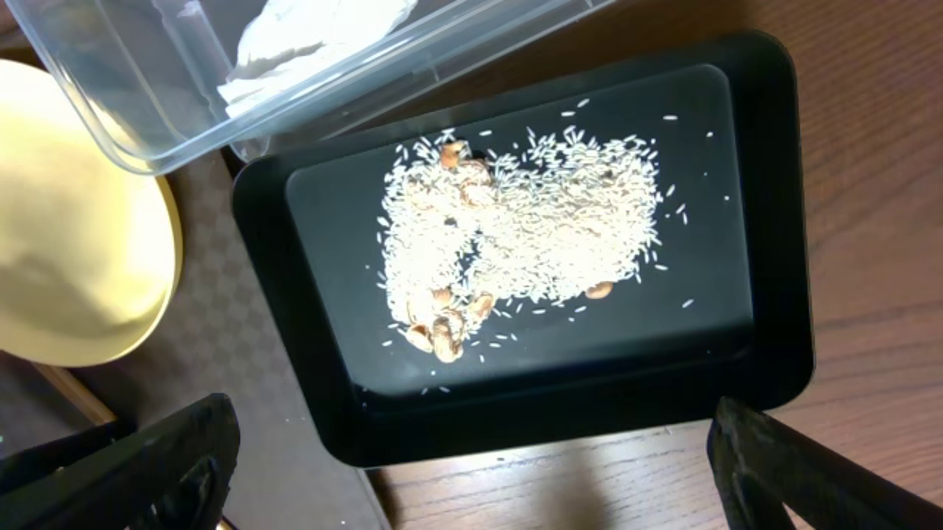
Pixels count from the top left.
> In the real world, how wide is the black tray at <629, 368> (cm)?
~19.1 cm
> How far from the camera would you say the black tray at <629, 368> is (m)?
~0.291 m
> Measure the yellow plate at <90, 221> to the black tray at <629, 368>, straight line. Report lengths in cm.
~34.8 cm
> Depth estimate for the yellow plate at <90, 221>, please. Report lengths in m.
~0.298 m
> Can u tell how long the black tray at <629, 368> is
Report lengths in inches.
~10.8 in
